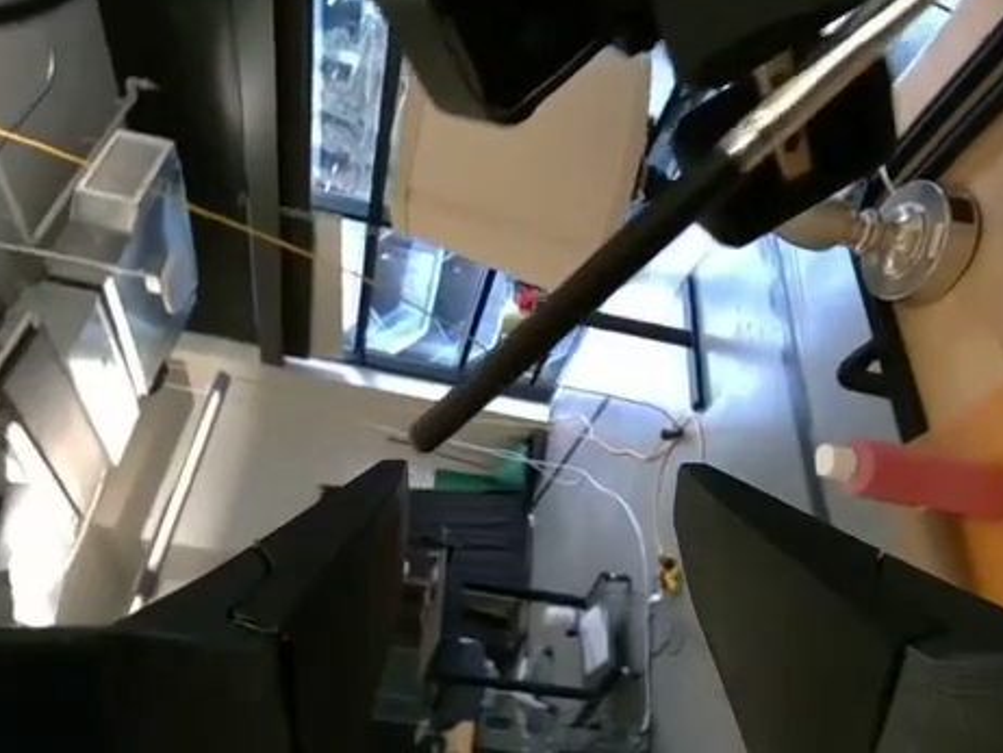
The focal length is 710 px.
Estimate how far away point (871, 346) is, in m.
0.761
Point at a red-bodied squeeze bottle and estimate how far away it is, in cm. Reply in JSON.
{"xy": [886, 471], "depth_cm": 56.6}
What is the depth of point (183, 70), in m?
3.522
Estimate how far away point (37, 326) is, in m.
2.745
